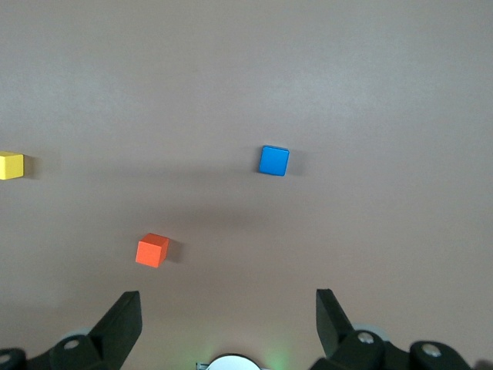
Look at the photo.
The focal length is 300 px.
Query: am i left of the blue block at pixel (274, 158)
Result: yes
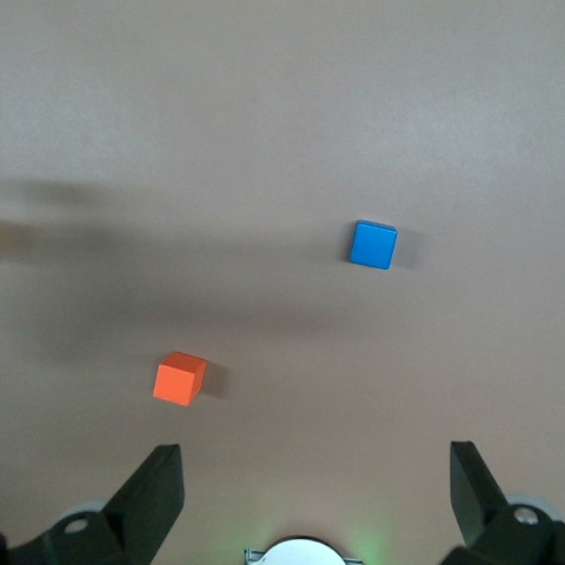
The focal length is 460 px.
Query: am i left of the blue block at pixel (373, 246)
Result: yes
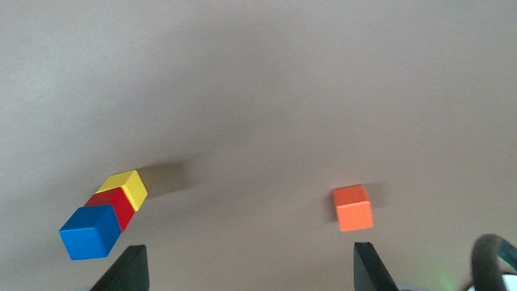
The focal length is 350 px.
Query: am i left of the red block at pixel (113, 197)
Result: no
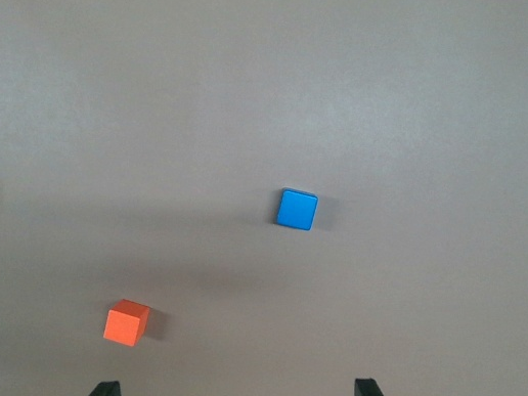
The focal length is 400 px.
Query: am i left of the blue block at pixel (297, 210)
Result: yes
